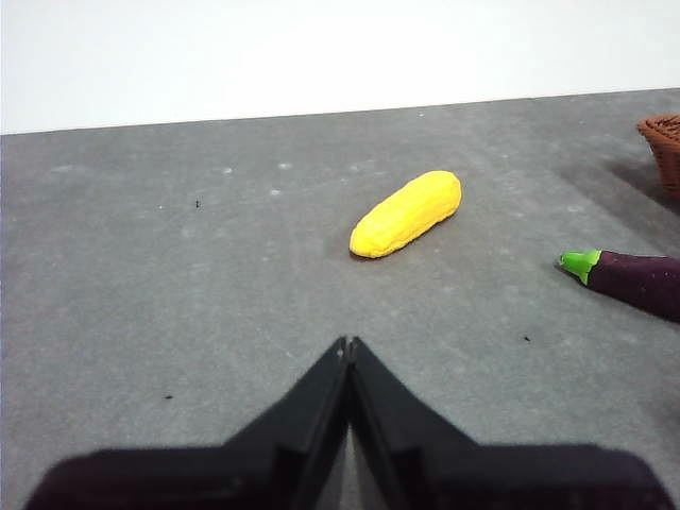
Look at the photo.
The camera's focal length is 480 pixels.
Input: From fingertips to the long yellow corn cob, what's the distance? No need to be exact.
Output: 26 centimeters
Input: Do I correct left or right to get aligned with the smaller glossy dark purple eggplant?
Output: right
